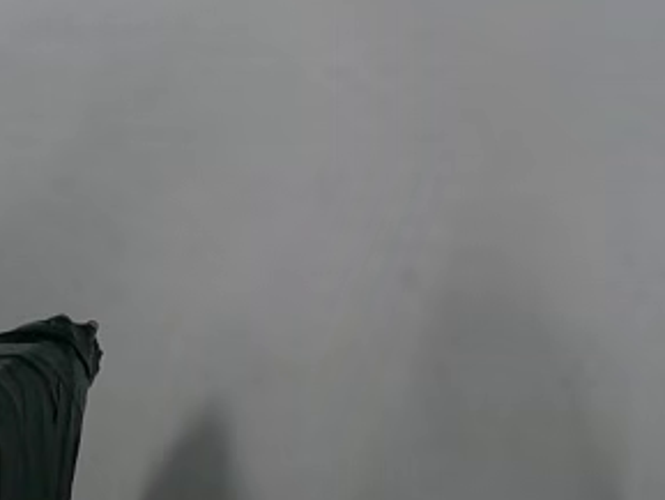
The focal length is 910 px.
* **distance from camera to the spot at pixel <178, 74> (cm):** 19
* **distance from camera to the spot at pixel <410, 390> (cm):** 13
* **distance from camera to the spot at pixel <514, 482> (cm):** 12
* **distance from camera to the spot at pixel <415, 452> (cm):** 13
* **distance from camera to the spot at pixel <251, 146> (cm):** 17
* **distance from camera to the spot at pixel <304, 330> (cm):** 14
